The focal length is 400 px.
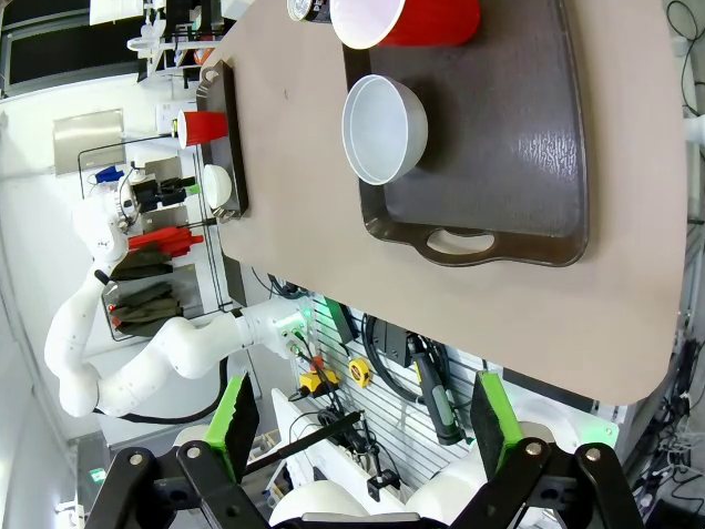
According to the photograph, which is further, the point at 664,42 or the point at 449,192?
the point at 449,192

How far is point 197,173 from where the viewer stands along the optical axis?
3.807 m

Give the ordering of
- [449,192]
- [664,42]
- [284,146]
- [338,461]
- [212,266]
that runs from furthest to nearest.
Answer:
1. [212,266]
2. [338,461]
3. [284,146]
4. [449,192]
5. [664,42]

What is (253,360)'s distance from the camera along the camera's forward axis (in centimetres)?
432.1

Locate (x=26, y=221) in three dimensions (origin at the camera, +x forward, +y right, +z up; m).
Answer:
(2.923, -3.113, 0.429)

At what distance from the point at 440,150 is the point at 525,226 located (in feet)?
0.401

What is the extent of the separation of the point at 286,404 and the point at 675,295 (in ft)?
4.070

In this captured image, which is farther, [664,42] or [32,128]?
[32,128]

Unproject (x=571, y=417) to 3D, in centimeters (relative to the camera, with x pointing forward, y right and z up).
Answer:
(46.5, 29.8, -20.7)

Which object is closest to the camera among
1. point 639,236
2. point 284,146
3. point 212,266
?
point 639,236

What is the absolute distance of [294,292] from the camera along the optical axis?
1.100 m

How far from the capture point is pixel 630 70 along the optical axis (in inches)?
8.48

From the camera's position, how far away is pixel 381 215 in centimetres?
49.0

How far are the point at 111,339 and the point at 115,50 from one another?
9.548 feet

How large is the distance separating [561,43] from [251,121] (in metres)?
0.675

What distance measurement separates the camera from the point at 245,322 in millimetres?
1037

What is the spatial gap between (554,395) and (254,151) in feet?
2.351

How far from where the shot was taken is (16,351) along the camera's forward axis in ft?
9.185

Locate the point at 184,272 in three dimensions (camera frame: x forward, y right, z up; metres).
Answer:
(4.093, -1.814, -0.078)

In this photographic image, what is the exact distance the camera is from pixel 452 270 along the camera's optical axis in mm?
423

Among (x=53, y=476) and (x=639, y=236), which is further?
(x=53, y=476)

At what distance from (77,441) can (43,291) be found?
1.822m

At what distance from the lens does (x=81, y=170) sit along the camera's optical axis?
10.290ft
